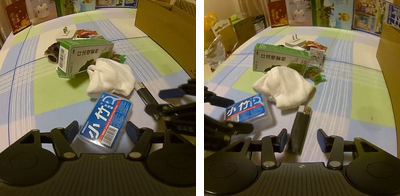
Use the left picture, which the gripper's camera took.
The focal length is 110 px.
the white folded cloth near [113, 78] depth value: 7.0 in.
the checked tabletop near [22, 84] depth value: 9.2 in.
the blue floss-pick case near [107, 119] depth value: 6.1 in.
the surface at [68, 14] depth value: 17.3 in.
